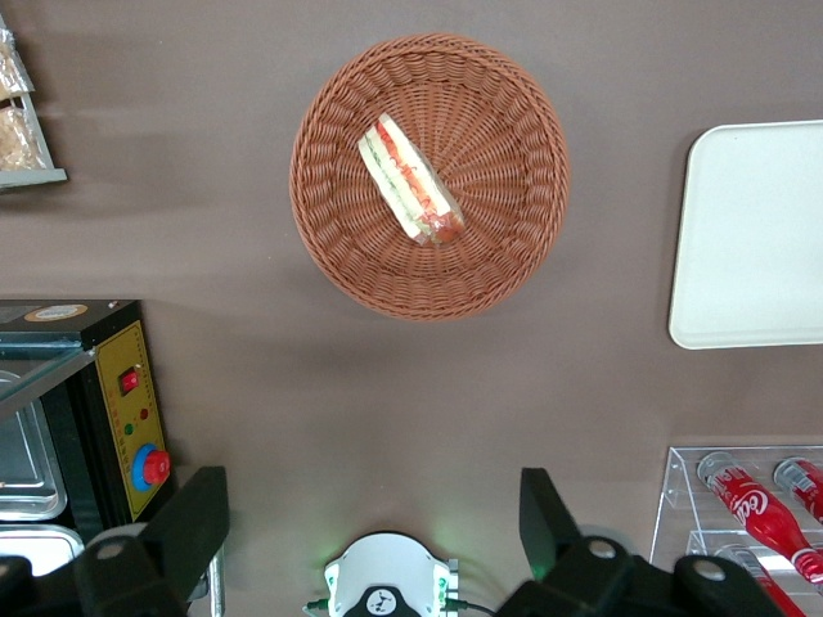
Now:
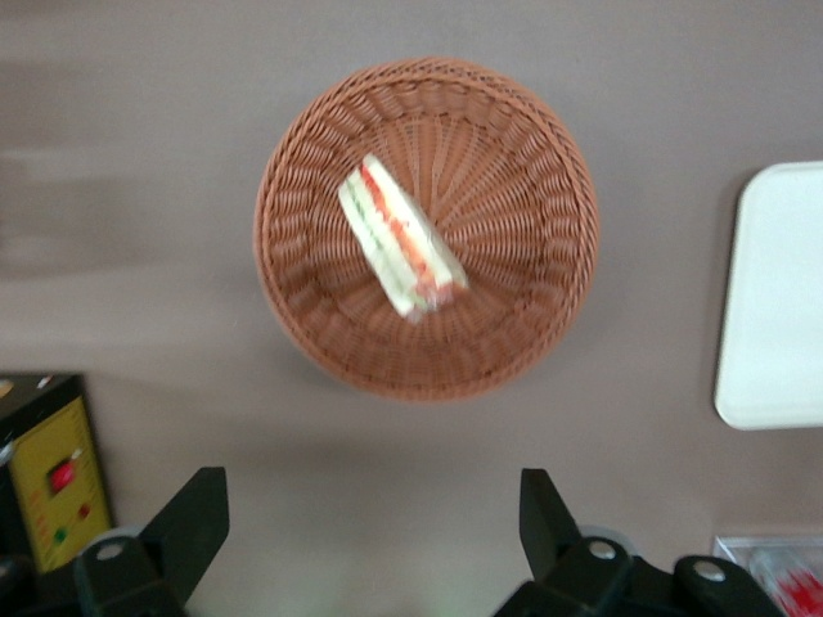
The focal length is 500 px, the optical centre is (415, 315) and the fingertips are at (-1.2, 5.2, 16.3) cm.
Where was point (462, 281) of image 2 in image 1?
[459, 217]
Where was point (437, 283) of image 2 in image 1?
[439, 213]
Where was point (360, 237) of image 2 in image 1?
[377, 180]
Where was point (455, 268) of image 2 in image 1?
[454, 205]
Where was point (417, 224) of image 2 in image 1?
[423, 168]
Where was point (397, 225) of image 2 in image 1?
[407, 169]
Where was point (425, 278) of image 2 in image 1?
[429, 209]
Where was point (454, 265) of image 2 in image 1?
[453, 203]
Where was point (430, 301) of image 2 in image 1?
[433, 227]
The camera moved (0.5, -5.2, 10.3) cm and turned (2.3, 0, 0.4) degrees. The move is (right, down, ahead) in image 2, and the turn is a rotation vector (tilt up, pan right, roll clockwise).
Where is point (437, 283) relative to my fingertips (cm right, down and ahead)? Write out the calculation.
Match in image 1: (439, 213)
Lens distortion: small
Corrected for the turn = (439, 213) rotated by (-2.3, 0, -0.4) degrees = (438, 234)
Disparity in y = 234 - 283 = -49 px
Pixels from centre = 234 - 315 = -81 px
Depth = (focal length × move down - pixels from centre × move ahead) / disparity = (500 × (-5.2) - (-81) × 10.3) / (-49) = (-2600 - (-834.3)) / (-49) = -1765.7 / (-49) = 36.0 cm
Right of the camera = (x - centre x) × depth / focal length = (437 - 415) × 36.0 / 500 = 1.6 cm
Down from the camera = (y - centre y) × depth / focal length = (283 - 315) × 36.0 / 500 = -2.3 cm
From the fingertips = (right, down, depth) - fingertips = (1.6, -2.3, 36.0) - (-1.2, 5.2, 16.3) = (2.8, -7.5, 19.7) cm
Would the fingertips close on that exact spot? no
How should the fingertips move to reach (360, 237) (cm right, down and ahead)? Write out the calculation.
Match in image 1: (377, 180)
Lens distortion: small
Corrected for the turn = (377, 180) rotated by (-2.3, 0, -0.4) degrees = (377, 202)
Disparity in y = 202 - 237 = -35 px
Pixels from centre = 202 - 315 = -113 px
Depth = (focal length × move down - pixels from centre × move ahead) / disparity = (500 × (-5.2) - (-113) × 10.3) / (-35) = (-2600 - (-1163.9)) / (-35) = -1436.1 / (-35) = 41.0 cm
Right of the camera = (x - centre x) × depth / focal length = (360 - 415) × 41.0 / 500 = -4.5 cm
Down from the camera = (y - centre y) × depth / focal length = (237 - 315) × 41.0 / 500 = -6.4 cm
From the fingertips = (right, down, depth) - fingertips = (-4.5, -6.4, 41.0) - (-1.2, 5.2, 16.3) = (-3.3, -11.6, 24.7) cm
Would the fingertips close on that exact spot? no
